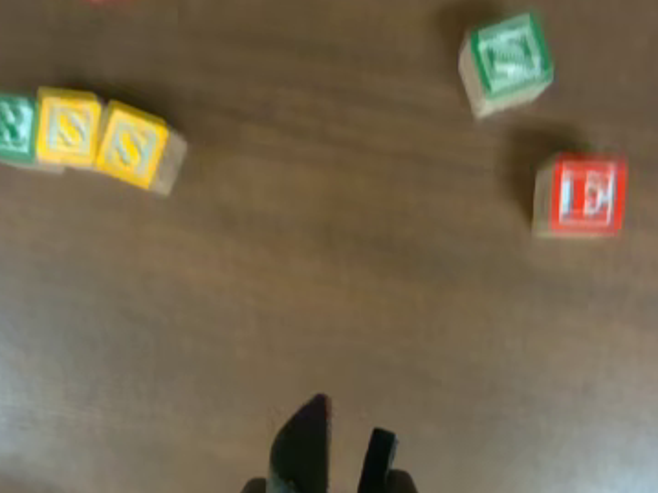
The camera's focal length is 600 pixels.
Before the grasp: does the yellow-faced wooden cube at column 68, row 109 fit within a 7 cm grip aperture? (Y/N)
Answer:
Y.
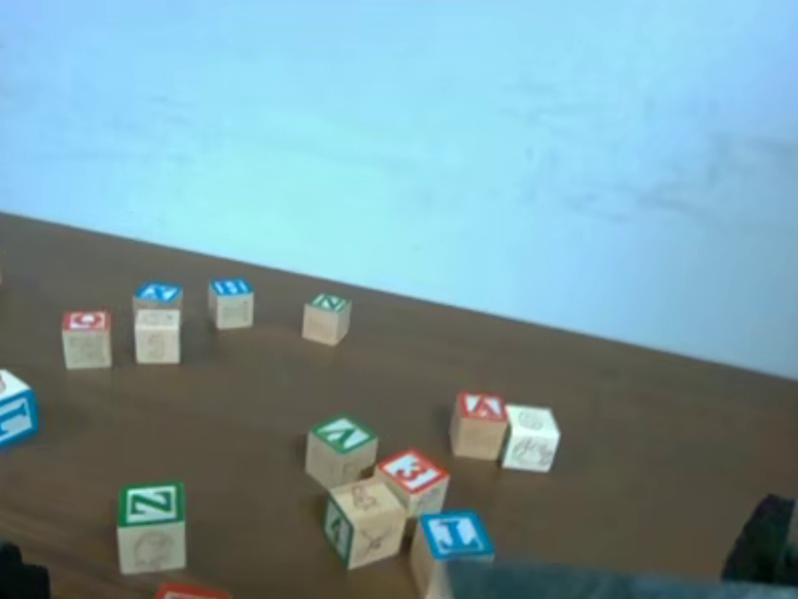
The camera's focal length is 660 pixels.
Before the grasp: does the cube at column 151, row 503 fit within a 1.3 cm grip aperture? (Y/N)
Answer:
N.
